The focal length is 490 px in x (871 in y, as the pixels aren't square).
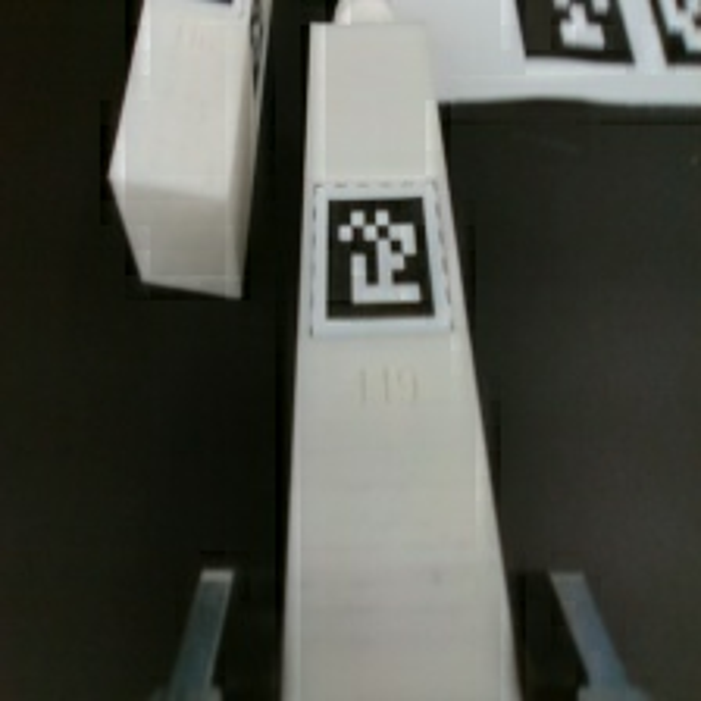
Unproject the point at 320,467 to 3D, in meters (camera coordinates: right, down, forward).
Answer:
(-0.006, 0.011, 0.078)

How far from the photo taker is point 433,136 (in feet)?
0.358

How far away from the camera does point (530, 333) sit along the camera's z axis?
0.163 m

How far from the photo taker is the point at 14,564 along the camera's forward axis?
5.17 inches

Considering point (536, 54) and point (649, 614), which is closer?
point (649, 614)

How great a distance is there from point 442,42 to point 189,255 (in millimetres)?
109

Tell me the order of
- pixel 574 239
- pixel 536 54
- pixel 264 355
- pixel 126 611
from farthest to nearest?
pixel 536 54 > pixel 574 239 > pixel 264 355 > pixel 126 611

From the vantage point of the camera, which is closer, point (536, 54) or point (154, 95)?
point (154, 95)

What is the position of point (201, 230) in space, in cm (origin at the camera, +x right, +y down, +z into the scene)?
(-4.2, -1.8, 13.6)

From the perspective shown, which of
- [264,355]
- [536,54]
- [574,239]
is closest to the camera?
[264,355]

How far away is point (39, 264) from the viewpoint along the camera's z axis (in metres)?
0.153

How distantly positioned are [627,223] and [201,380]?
0.491 ft

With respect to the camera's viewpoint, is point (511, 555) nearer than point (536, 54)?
Yes

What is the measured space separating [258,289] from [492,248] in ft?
0.261

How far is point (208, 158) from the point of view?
5.20 inches

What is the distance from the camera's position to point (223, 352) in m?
0.151

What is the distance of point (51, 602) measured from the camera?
13.0cm

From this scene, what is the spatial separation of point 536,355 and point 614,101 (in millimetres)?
76

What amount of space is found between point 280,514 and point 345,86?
69mm

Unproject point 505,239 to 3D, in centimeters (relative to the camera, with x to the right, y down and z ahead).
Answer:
(5.2, -2.1, 17.1)

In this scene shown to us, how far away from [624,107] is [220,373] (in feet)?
0.530

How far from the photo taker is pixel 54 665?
4.99 inches

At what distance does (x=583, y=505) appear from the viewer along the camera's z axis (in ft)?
0.493
